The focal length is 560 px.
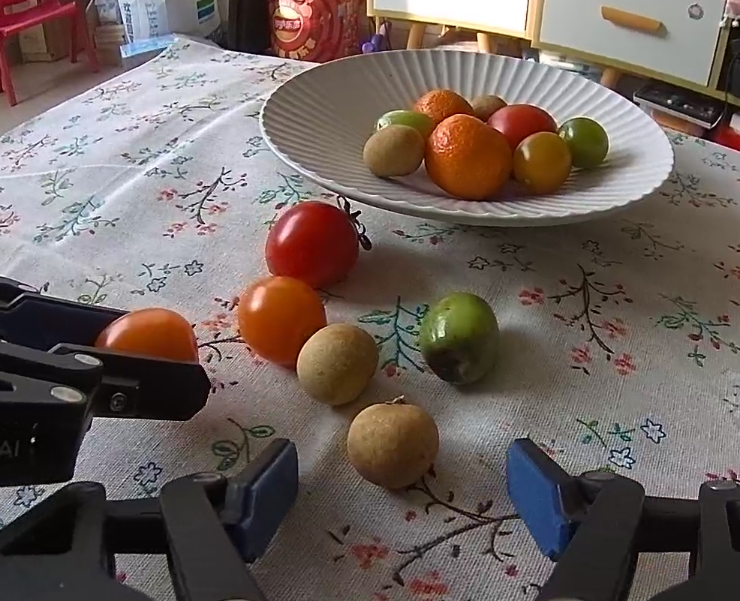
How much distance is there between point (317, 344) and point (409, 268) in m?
0.074

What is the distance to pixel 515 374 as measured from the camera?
18.3 centimetres

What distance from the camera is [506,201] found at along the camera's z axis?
0.811ft

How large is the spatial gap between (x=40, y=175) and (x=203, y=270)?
0.598ft

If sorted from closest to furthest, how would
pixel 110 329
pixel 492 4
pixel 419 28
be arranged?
pixel 110 329 < pixel 492 4 < pixel 419 28

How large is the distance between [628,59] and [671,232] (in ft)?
2.914

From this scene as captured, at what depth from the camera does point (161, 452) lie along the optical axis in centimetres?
16.8

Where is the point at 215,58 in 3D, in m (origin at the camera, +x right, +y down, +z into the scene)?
(-0.150, -0.233, 0.487)

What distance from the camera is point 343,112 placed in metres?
0.298

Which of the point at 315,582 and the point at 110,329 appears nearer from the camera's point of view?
the point at 315,582

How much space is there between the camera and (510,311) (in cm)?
20.6

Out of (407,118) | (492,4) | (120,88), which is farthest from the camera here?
(492,4)

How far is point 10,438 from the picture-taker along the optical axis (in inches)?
3.33

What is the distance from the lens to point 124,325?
15.9cm

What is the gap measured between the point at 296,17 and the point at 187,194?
1.189 metres

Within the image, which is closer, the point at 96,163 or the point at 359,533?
the point at 359,533

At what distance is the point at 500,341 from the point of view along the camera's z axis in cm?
19.5

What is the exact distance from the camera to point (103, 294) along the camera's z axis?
0.744 ft

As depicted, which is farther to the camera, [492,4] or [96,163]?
[492,4]

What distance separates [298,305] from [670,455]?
0.133 meters

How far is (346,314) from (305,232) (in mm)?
35

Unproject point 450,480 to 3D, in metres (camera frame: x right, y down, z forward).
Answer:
(0.023, 0.052, 0.155)

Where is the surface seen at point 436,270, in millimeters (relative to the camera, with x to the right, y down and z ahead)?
(27, -12, 229)
